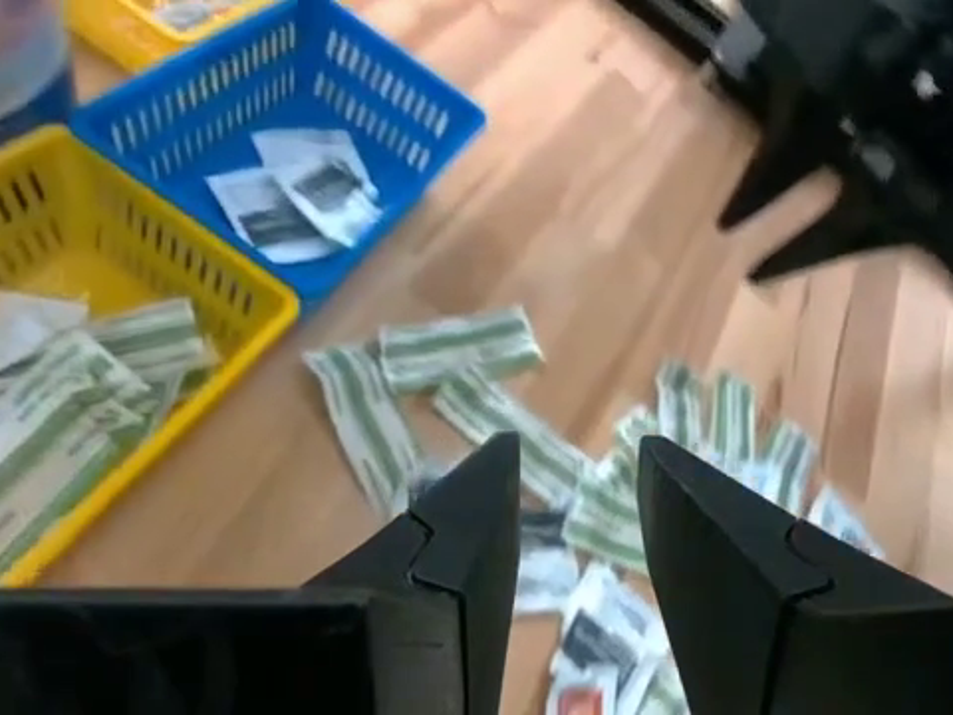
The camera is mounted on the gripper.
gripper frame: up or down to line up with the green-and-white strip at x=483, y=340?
Down.
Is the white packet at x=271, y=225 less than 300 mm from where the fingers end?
Yes.
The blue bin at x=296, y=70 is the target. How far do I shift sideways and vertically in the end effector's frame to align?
135 mm to the left, 86 mm up.
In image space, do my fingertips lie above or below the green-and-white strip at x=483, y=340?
Below.
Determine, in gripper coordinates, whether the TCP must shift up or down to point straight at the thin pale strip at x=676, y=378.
Down.
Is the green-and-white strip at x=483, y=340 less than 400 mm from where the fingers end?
Yes.
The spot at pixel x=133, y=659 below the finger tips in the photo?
Yes.
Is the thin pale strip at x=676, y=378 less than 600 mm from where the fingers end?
Yes.
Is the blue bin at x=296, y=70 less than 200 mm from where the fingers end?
No.
